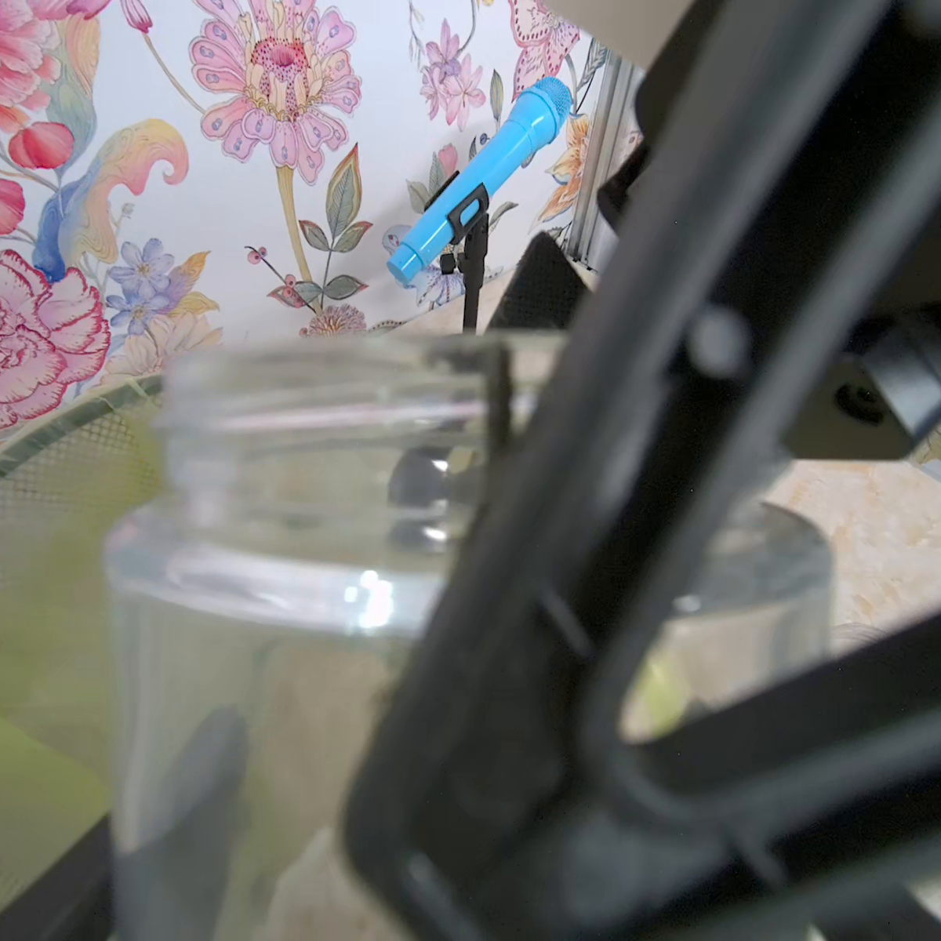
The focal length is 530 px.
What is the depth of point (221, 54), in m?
0.404
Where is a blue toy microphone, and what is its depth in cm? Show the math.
Pixel: (541, 109)
Edge pixels: (401, 282), (563, 84)
Size in the image = √((563 − 401)² + (282 − 84)²) = 256 px
True size ≈ 23.6 cm
Distance from the camera = focal length × true size / size in the image = 530 × 23.6 / 256 = 48.9 cm
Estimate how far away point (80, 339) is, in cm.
44.3
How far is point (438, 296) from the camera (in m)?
0.727
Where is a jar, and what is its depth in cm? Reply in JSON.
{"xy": [243, 769], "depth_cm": 9.8}
